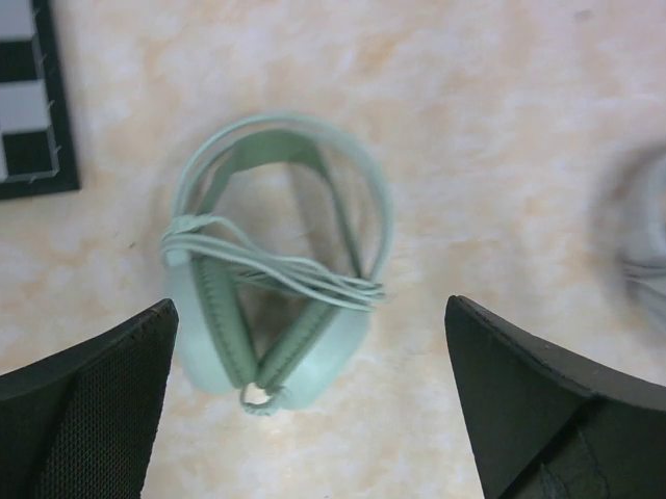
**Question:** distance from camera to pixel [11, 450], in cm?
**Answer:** about 6.4 cm

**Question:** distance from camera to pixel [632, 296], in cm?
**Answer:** about 46.5 cm

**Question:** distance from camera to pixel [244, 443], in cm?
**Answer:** about 37.9 cm

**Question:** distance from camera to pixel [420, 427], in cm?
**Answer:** about 41.3 cm

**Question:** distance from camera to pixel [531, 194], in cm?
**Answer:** about 44.3 cm

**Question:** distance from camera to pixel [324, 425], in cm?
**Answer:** about 39.4 cm

